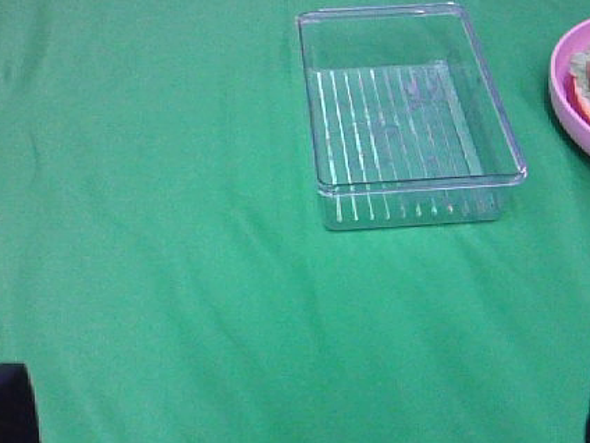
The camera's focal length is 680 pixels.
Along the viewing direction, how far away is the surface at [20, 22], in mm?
614 millimetres
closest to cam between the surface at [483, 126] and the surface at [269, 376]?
the surface at [269, 376]
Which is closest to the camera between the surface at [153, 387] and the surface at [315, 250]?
the surface at [153, 387]
